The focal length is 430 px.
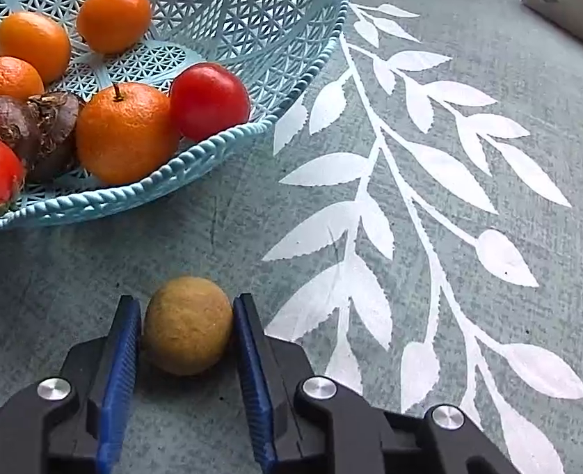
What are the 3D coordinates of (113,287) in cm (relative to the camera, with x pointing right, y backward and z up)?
(-6.0, -13.6, -1.8)

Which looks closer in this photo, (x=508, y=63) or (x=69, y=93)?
(x=69, y=93)

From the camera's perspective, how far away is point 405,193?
0.163 m

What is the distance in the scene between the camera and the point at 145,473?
0.101 m

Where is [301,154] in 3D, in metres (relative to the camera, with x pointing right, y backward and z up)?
(0.005, -0.172, 0.033)

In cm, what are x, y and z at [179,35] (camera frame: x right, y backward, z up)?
(-5.8, -21.1, 11.1)

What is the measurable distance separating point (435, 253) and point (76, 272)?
0.419 ft

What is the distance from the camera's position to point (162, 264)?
0.143 m

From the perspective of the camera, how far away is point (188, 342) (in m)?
0.107

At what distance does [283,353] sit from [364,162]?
0.315ft

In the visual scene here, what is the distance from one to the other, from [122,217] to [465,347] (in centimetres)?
13.2

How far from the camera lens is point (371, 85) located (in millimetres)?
197

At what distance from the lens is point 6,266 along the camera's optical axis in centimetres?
13.3

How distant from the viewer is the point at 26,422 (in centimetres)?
6.1

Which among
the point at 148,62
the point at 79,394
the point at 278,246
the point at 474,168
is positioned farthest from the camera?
the point at 148,62

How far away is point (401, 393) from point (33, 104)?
16.8 cm

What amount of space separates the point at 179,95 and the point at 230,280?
0.065 m

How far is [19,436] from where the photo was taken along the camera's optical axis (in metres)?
0.058

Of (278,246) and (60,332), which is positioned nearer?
(60,332)

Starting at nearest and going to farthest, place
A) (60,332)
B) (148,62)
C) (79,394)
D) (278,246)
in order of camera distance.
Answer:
(79,394) → (60,332) → (278,246) → (148,62)

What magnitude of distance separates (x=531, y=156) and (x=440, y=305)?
93 millimetres

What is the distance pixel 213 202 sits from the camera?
15.9 cm

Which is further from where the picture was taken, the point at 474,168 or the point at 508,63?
the point at 508,63
